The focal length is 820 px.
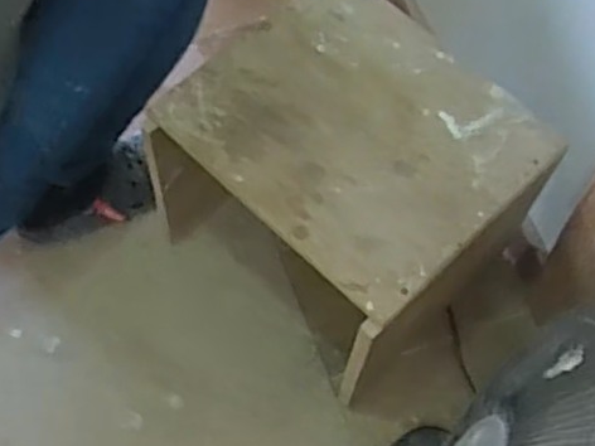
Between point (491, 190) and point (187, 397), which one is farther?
point (187, 397)

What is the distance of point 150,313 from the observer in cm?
113.2

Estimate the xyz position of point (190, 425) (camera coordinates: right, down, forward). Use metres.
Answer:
(-0.141, 0.269, 1.079)

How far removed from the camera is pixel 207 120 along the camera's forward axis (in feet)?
2.960

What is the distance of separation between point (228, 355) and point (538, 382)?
58.8cm

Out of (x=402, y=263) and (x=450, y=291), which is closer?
(x=402, y=263)

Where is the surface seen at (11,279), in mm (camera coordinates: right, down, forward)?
(-400, 79, 1141)

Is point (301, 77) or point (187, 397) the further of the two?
point (187, 397)

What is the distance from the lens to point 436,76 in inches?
36.33

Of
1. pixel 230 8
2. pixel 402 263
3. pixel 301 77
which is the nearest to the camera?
pixel 402 263

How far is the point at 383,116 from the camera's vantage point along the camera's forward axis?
0.893m

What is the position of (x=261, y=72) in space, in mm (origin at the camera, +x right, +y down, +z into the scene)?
(-41, -170, 927)

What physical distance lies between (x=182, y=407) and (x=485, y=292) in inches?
17.40

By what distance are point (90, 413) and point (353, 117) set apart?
1.737ft

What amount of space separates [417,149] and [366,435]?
1.329 feet

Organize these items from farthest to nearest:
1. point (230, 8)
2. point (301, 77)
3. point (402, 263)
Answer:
point (230, 8), point (301, 77), point (402, 263)

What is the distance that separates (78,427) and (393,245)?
0.515 meters

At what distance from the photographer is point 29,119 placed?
883 mm

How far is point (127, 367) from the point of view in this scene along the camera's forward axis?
1101 mm

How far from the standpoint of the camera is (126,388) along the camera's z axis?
109.0 centimetres

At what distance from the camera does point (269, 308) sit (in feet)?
3.760

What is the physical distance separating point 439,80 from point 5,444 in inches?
28.21

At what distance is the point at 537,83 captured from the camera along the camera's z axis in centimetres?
102.1
